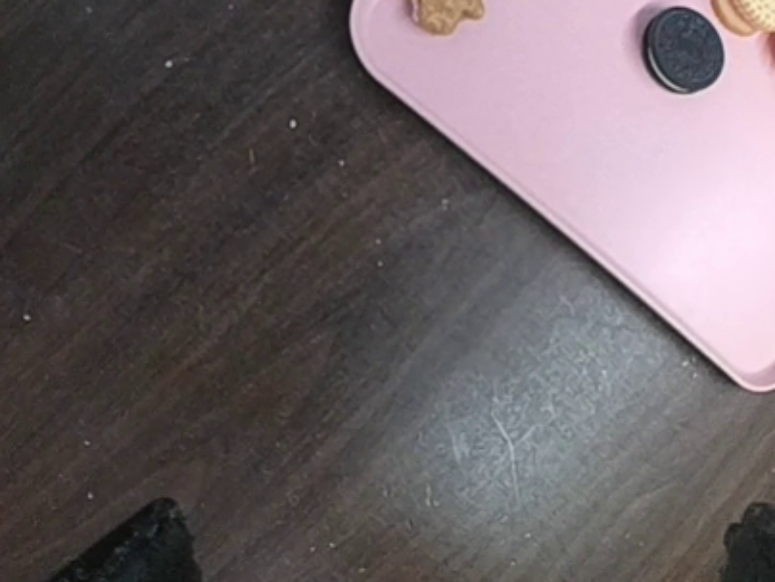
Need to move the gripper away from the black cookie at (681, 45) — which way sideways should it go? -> left
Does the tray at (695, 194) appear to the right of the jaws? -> Yes
